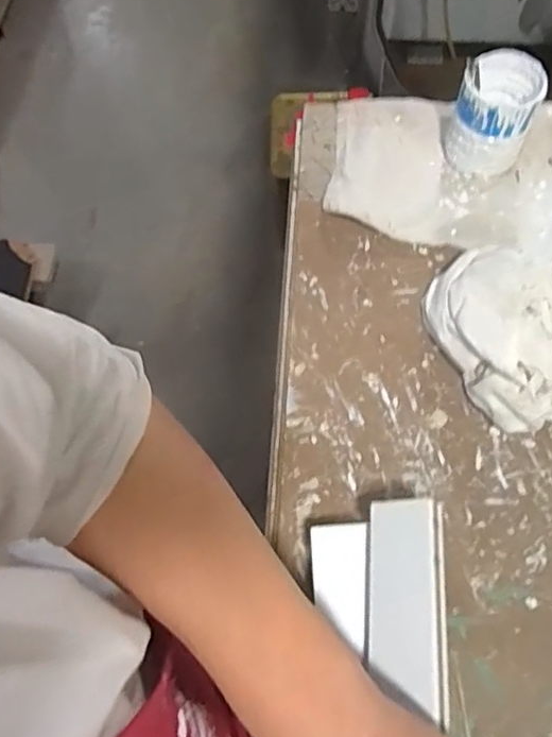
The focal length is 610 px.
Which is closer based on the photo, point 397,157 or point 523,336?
point 523,336

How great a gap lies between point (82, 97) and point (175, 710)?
2.065 metres

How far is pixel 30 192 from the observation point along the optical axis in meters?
1.788

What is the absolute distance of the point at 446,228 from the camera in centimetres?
49.7

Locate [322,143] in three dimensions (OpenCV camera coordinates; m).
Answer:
(0.044, -0.213, 0.556)

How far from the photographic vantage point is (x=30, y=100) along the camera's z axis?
196.1cm

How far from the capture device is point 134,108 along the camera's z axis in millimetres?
1934

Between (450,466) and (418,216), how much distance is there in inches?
8.23

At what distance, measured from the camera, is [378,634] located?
351 millimetres

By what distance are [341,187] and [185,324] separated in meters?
1.116

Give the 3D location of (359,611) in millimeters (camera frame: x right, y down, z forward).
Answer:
(49, 138, 364)

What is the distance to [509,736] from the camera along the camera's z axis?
371 millimetres

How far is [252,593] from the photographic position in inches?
11.18

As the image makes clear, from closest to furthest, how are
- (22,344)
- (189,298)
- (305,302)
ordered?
(22,344)
(305,302)
(189,298)

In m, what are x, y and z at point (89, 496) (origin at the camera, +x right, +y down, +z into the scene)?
(-0.078, 0.053, 0.271)

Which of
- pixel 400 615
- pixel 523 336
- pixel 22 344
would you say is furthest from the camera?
pixel 523 336

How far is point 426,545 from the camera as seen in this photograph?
35.1 cm

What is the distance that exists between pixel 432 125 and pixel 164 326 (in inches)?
45.10

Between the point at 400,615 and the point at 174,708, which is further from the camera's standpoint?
the point at 400,615

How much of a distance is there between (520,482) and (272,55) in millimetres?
1887

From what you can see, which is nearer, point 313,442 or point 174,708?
point 174,708

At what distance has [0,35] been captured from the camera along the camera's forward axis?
204.0 centimetres

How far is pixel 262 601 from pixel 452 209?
36.0 centimetres
